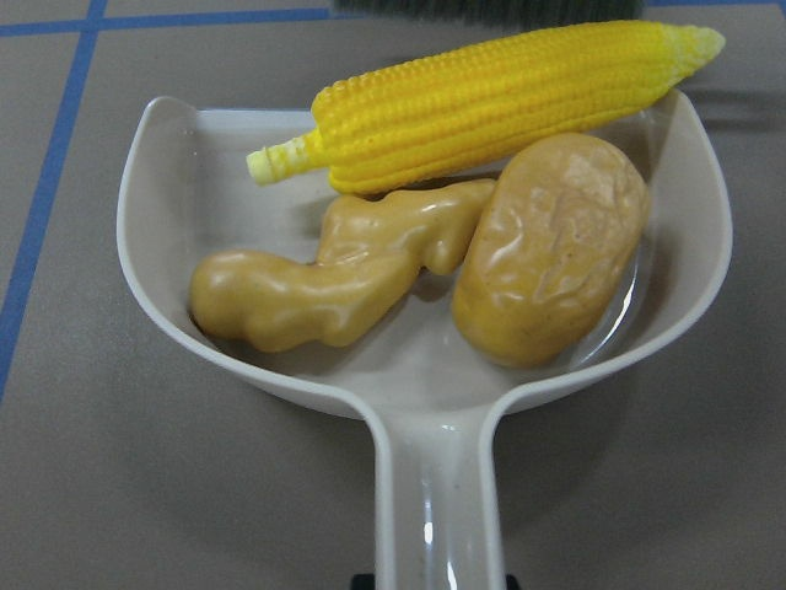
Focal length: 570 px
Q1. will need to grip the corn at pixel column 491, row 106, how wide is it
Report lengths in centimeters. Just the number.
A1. 4.6

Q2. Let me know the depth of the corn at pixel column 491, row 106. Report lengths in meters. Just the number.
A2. 0.220

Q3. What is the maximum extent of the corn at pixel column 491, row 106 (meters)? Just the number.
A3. 0.208

